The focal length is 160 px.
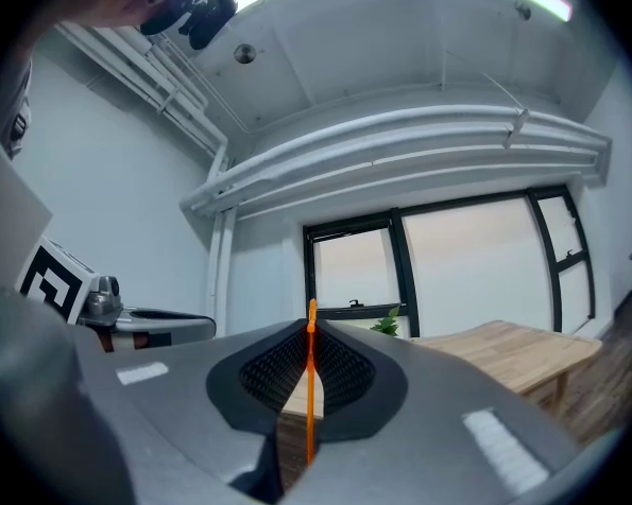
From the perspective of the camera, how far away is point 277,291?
1311 mm

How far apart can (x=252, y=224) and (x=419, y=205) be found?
1.644m

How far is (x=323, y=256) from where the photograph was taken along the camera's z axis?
1574 millimetres

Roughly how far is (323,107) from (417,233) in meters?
1.703

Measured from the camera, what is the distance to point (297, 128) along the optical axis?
153.5 centimetres

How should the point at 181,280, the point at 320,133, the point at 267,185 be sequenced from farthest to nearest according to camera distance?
the point at 181,280 > the point at 267,185 > the point at 320,133

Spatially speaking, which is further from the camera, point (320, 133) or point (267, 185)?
point (267, 185)

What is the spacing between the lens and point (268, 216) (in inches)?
60.41

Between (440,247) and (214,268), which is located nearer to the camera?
(440,247)

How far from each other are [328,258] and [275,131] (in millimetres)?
1693

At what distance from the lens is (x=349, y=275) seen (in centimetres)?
144.4

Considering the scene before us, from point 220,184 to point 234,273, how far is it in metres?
0.869

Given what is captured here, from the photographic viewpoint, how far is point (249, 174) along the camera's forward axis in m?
1.075

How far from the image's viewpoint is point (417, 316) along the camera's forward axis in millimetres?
1094

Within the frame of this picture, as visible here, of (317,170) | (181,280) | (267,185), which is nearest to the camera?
(317,170)

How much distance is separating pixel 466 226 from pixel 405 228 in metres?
0.592

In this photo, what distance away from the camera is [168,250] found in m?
1.246

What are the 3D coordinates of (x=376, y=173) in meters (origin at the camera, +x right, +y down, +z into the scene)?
(0.504, -0.655, 1.199)

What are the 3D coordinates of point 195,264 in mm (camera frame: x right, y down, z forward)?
(-1306, 144, 1520)

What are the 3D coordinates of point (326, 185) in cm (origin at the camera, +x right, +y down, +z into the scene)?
(9.3, -59.2, 133.9)

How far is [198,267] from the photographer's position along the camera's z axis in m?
1.542

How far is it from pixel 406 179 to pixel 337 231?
2.505ft

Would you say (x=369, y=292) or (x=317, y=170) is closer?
(x=317, y=170)
